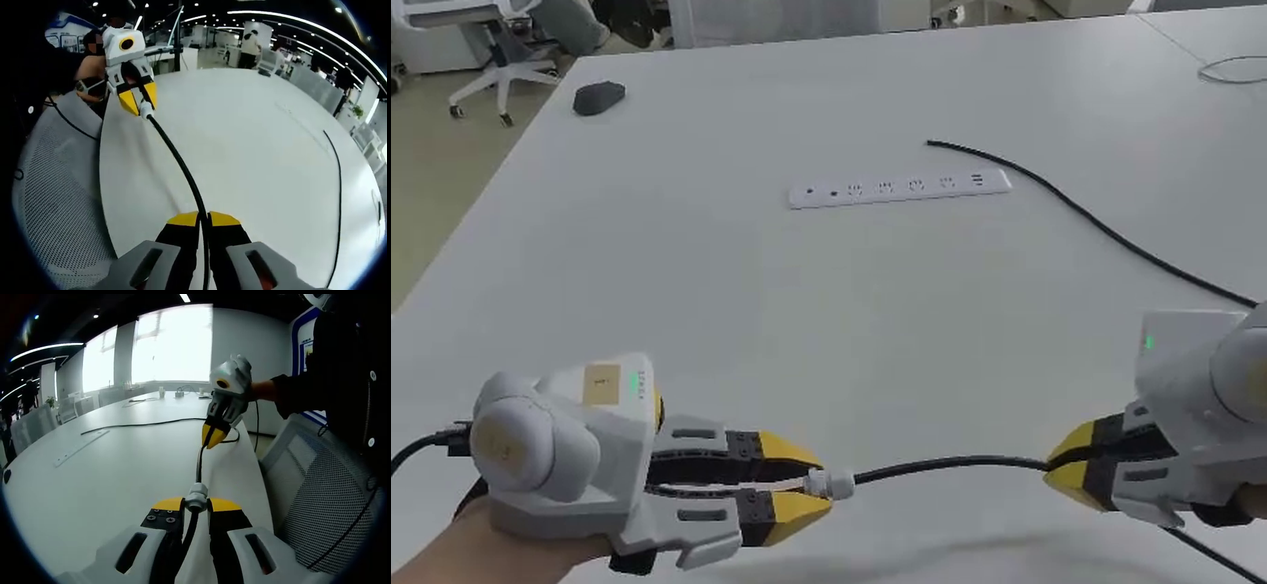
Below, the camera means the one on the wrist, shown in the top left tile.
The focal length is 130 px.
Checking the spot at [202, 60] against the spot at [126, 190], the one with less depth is the spot at [126, 190].
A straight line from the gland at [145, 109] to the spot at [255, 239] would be 247 mm long.
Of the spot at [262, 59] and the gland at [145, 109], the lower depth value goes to the gland at [145, 109].
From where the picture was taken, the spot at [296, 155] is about 242 mm away.
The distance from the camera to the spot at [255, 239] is 137 mm.
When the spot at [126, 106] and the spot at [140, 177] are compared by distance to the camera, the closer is the spot at [126, 106].
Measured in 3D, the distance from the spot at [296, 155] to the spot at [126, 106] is 367 mm.
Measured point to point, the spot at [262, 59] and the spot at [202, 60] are 2244 mm apart.
